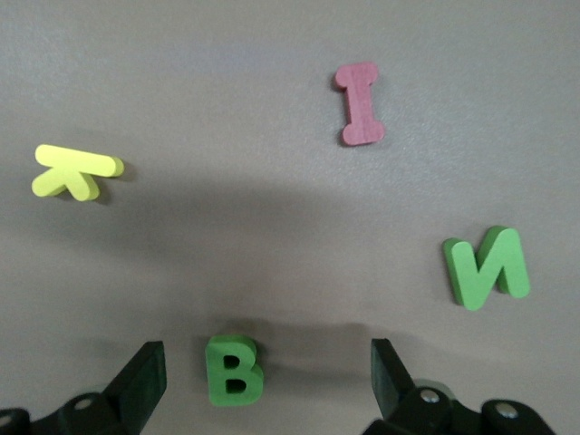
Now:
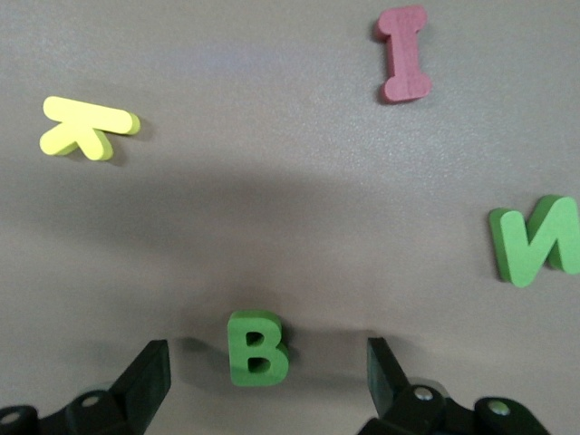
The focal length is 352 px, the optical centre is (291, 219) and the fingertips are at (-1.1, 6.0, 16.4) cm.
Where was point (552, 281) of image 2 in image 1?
[501, 304]
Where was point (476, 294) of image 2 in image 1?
[434, 317]
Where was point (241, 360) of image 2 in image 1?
[219, 381]
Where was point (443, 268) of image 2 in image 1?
[404, 293]
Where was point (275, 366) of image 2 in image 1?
[250, 387]
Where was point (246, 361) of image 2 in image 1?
[224, 382]
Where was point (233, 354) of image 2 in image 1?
[211, 376]
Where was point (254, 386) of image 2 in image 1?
[231, 406]
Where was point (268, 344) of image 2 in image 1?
[244, 367]
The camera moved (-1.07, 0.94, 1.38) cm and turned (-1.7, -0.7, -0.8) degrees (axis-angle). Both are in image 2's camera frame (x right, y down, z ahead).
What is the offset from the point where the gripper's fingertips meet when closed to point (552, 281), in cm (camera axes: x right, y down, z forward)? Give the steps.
In image 1: (501, 304)
Lens distortion: small
Corrected for the turn = (501, 304) rotated by (1.7, 0.7, 0.8) degrees = (504, 297)
Disparity in x = 504 - 552 = -48 px
Pixels from centre = 504 - 291 = 213 px
Depth = (focal length * move right - pixels from centre * move ahead) / disparity = (352 * (-1.07) - 213 * 1.38) / (-48) = (-376.64 - 293.94) / (-48) = -670.58 / (-48) = 14.0 cm
Right of the camera = (x - centre x) * depth / focal length = (552 - 291) * 14.0 / 352 = 10.4 cm
Down from the camera = (y - centre y) * depth / focal length = (281 - 219) * 14.0 / 352 = 2.5 cm
From the fingertips = (right, down, depth) - fingertips = (10.4, 2.5, 14.0) - (-1.1, 6.0, 16.4) = (11.5, -3.5, -2.4) cm
Between the fingers? no
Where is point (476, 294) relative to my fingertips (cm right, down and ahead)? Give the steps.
In image 1: (434, 317)
Lens distortion: small
Corrected for the turn = (434, 317) rotated by (1.7, 0.7, 0.8) degrees = (437, 308)
Disparity in x = 437 - 476 = -39 px
Pixels from centre = 437 - 291 = 146 px
Depth = (focal length * move right - pixels from centre * move ahead) / disparity = (352 * (-1.07) - 146 * 1.38) / (-39) = (-376.64 - 201.48) / (-39) = -578.12 / (-39) = 14.8 cm
Right of the camera = (x - centre x) * depth / focal length = (476 - 291) * 14.8 / 352 = 7.8 cm
Down from the camera = (y - centre y) * depth / focal length = (294 - 219) * 14.8 / 352 = 3.2 cm
From the fingertips = (right, down, depth) - fingertips = (7.8, 3.2, 14.8) - (-1.1, 6.0, 16.4) = (8.9, -2.8, -1.6) cm
Between the fingers? no
